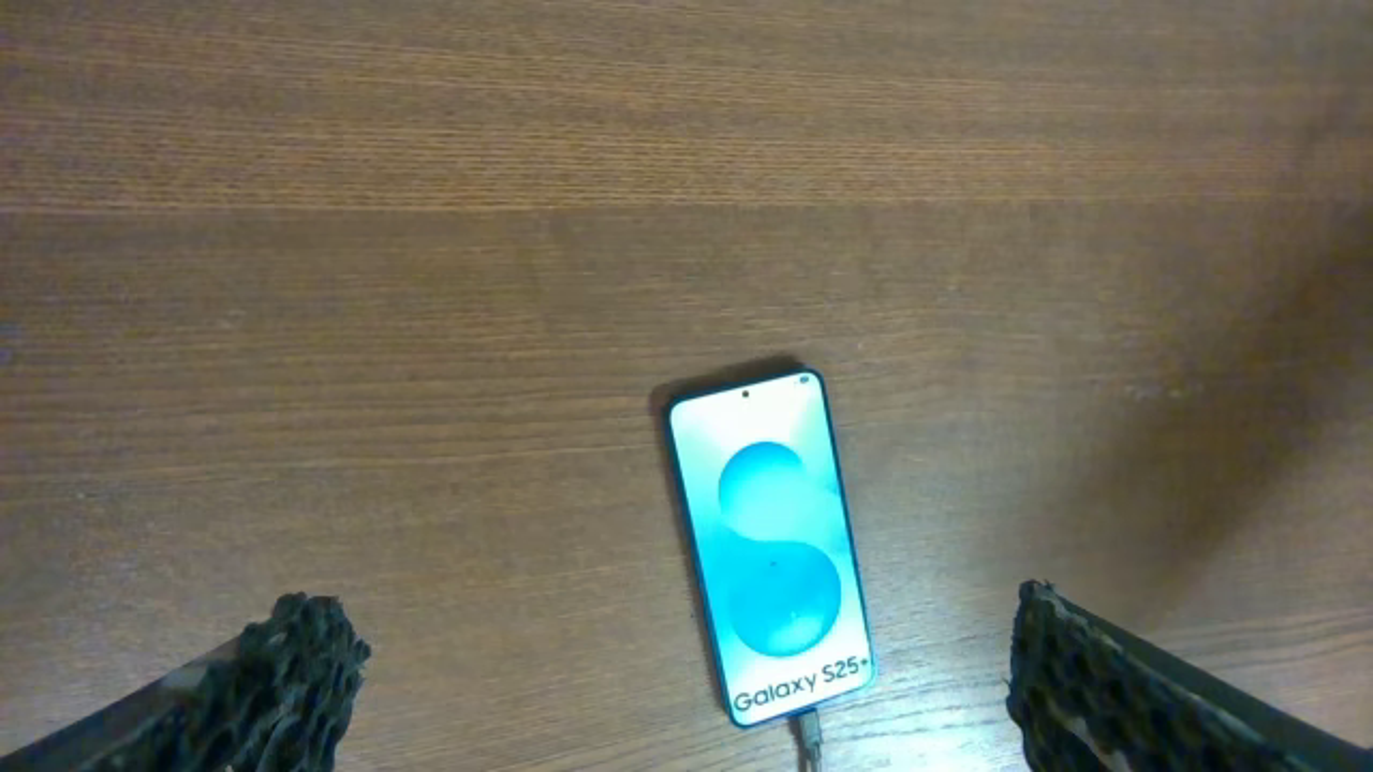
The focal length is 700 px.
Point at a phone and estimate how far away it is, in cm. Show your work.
Pixel: (751, 429)
Edge pixels: (740, 384), (808, 705)
Apparent size = sqrt((808 - 740)^2 + (705 - 384)^2) = 328 px
Physical size ≈ 15.5 cm
Distance from the camera = focal length * physical size / apparent size = 700 * 15.5 / 328 = 33.1 cm
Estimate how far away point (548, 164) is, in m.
0.29
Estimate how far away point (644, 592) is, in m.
0.31
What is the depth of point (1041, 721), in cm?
8.9
